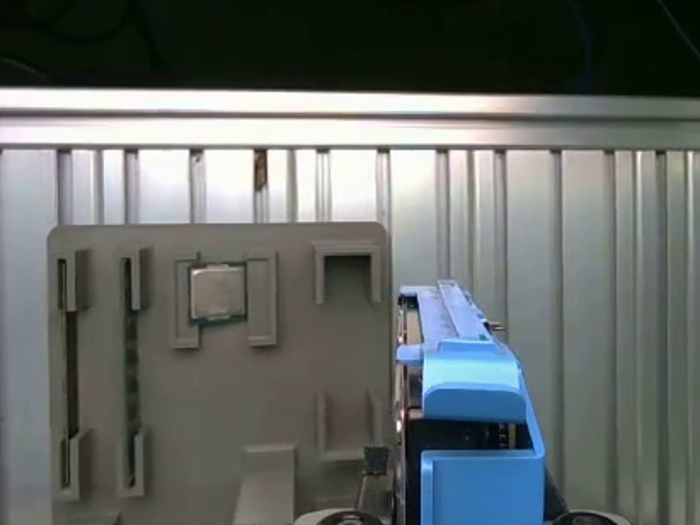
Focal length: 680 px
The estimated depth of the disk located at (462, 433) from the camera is 12 centimeters.
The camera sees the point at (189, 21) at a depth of 124 centimeters.
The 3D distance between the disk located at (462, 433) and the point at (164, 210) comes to 36 centimeters.
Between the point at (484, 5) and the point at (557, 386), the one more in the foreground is the point at (557, 386).
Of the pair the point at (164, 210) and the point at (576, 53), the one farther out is the point at (576, 53).
